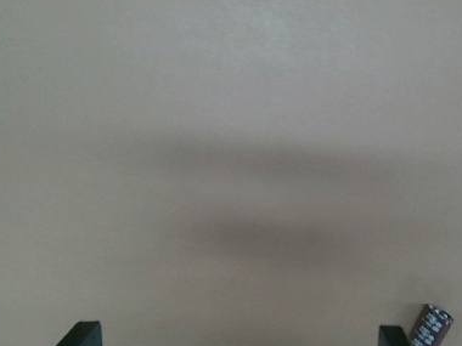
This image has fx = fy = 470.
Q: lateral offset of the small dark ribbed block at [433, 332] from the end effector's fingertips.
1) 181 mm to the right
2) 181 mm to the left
1) 181 mm to the right
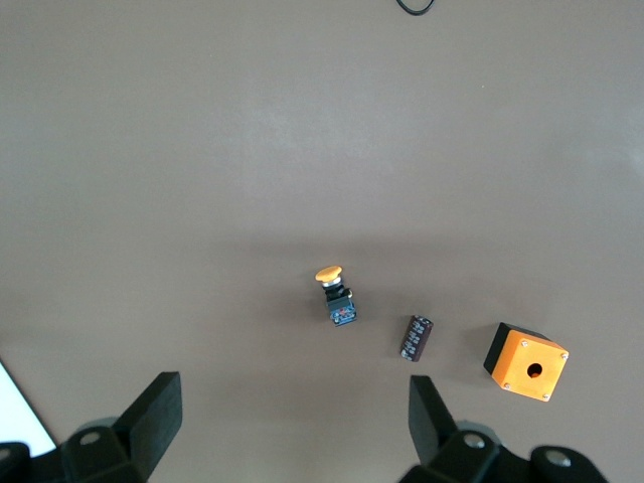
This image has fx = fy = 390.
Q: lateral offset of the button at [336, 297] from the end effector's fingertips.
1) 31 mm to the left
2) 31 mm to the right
2) 31 mm to the right
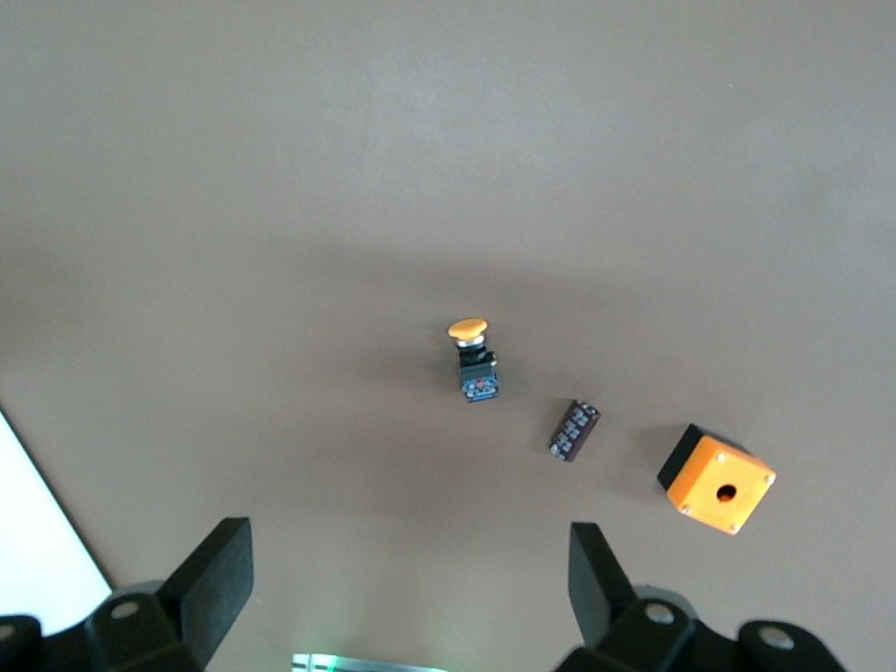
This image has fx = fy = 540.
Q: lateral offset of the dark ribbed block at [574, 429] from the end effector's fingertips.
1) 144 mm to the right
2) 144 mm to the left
1) 144 mm to the right
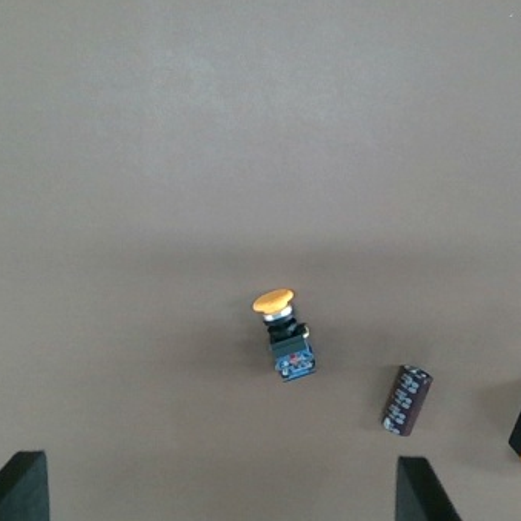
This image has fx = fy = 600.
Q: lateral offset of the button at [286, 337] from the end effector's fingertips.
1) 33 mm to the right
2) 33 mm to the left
1) 33 mm to the right
